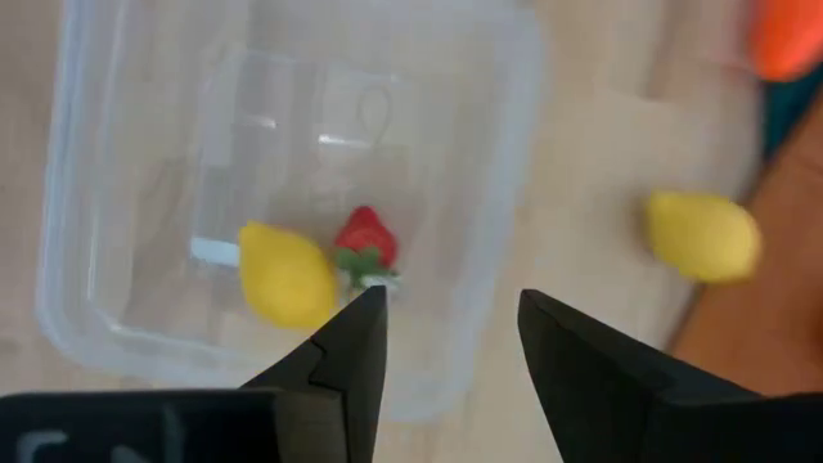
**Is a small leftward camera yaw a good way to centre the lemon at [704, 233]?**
No

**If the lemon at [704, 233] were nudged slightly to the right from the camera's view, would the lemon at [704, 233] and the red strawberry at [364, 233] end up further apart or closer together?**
Further apart

